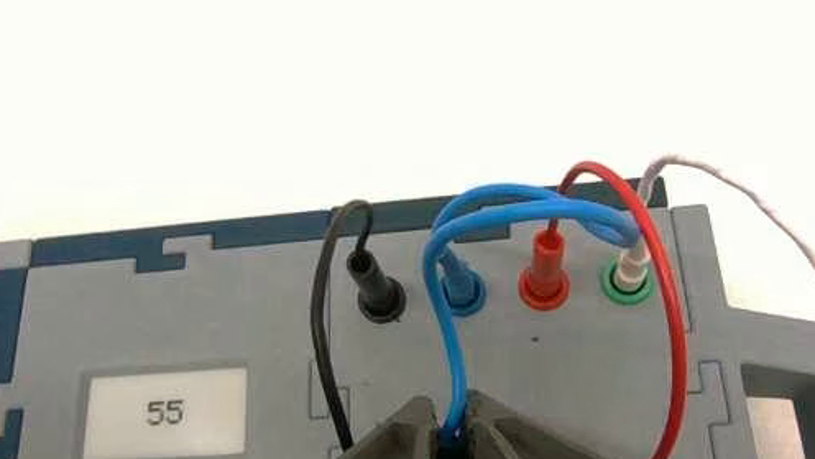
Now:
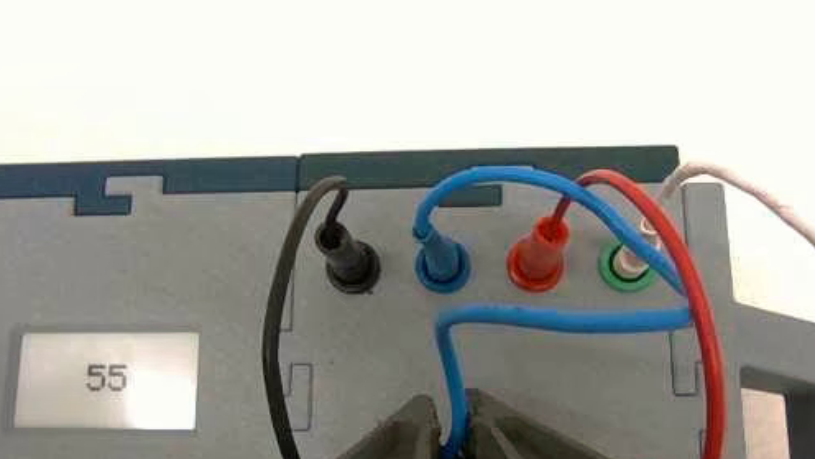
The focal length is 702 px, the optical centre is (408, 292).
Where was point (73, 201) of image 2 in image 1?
[134, 261]
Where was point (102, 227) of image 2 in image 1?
[160, 282]
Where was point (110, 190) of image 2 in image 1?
[167, 249]
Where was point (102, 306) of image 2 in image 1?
[161, 350]
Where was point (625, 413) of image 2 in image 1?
[636, 414]
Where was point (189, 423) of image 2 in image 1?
[239, 448]
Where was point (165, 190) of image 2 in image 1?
[214, 246]
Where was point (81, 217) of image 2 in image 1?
[142, 274]
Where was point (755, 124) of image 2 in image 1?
[745, 169]
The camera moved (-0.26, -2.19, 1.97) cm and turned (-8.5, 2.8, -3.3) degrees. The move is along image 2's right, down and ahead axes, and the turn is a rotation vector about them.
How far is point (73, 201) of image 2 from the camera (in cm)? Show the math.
Match in image 1: (134, 261)
Lens distortion: small
With the camera's turn undone = (134, 261) rotated by (8.5, -2.8, 3.3) degrees = (93, 136)
Disparity in y = 136 - 201 = -65 px
Pixels from centre = 136 - 292 = -156 px
Depth = (focal length * move down - pixels from centre * move ahead) / disparity = (702 * (-2.19) - (-156) * 1.97) / (-65) = (-1537.38 - (-307.32)) / (-65) = -1230.06 / (-65) = 18.9 cm
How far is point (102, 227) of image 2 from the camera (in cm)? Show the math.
Match in image 1: (160, 282)
Lens distortion: small
With the camera's turn undone = (160, 282) rotated by (8.5, -2.8, 3.3) degrees = (121, 160)
Disparity in y = 160 - 227 = -67 px
Pixels from centre = 160 - 292 = -132 px
Depth = (focal length * move down - pixels from centre * move ahead) / disparity = (702 * (-2.19) - (-132) * 1.97) / (-67) = (-1537.38 - (-260.04)) / (-67) = -1277.34 / (-67) = 19.1 cm
